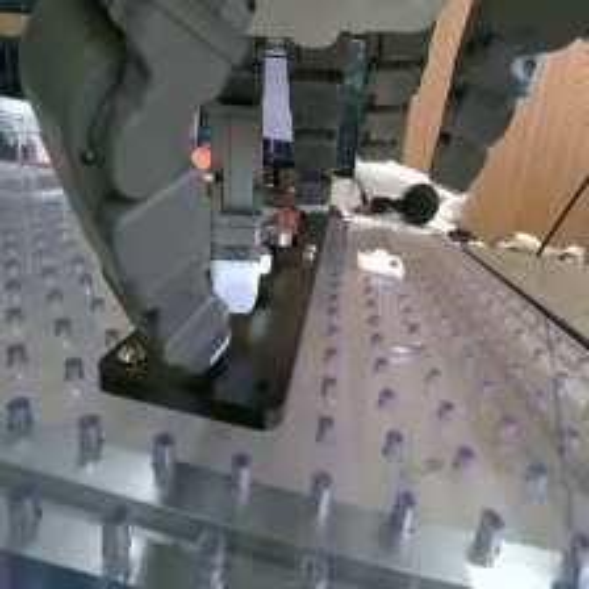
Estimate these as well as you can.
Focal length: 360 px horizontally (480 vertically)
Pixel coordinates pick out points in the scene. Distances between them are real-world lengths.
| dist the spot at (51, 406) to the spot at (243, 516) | 7 centimetres |
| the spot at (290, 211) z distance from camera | 34 centimetres |
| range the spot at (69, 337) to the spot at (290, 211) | 22 centimetres |
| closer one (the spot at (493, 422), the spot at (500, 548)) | The spot at (500, 548) |
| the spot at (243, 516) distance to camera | 9 centimetres |
